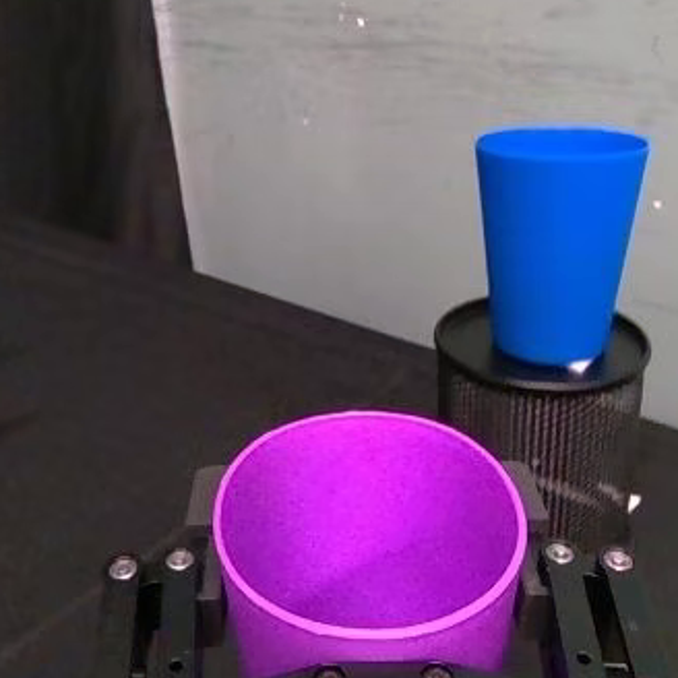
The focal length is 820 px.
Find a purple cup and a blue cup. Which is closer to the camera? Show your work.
Purple cup: pixel (371, 532), depth ≈ 16.7 cm
Blue cup: pixel (559, 187), depth ≈ 27.9 cm
Comparison: 16.7 < 27.9
Closer to the camera: purple cup
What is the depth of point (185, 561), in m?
0.14
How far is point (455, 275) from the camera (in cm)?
85.0
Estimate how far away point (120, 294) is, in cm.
64.8
